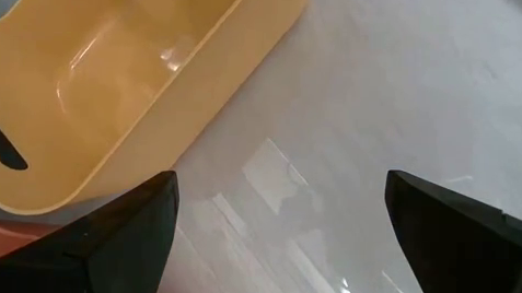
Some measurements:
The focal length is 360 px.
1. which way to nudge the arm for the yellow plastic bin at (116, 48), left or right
left
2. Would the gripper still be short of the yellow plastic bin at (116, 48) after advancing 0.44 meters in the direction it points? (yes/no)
no
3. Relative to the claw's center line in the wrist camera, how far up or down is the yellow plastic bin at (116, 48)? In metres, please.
up by 0.004 meters
